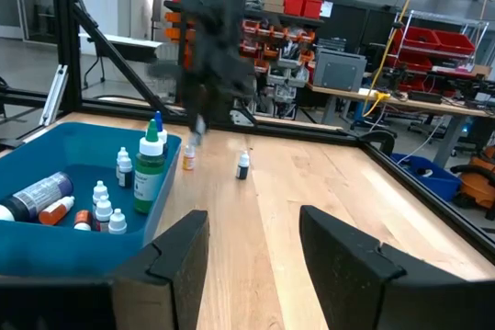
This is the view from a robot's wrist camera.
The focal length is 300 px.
Prompt: If pixel rows were numbered from the bottom of the photo upward, which of the taller green bottle at (150, 160) or the small white-capped bottle at (118, 224) would sit on a lower-numbered row?
Response: the small white-capped bottle

Prompt: To find the taller green bottle at (150, 160) in a copy of this photo rotated 180 degrees, should you look on the left or right?
Response: right

Prompt: Would the small white-capped bottle at (118, 224) be on the right or left hand side of a person looking over the camera's shoulder?
Response: left

